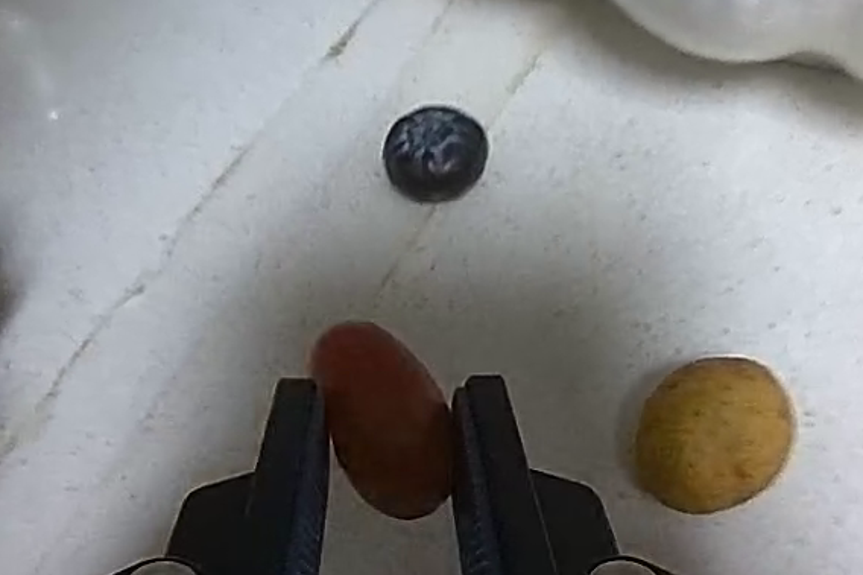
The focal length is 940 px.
To keep a tool well away from the tan fruit at x=714, y=429, on which side of the blueberry should it wait, right or left in the image?
Answer: left
Would a block dropped immediately to the image-left of the tan fruit at x=714, y=429 crowd the space between the tan fruit at x=714, y=429 and the blueberry?
Answer: yes
Rotating the picture 90 degrees counterclockwise, which would sit farther left, the red grape at x=386, y=440 or the blueberry?
Answer: the blueberry
If the red grape at x=386, y=440 were picked up and set down right beside the blueberry, would it have moved mostly toward the camera or away from the camera?
Answer: away from the camera
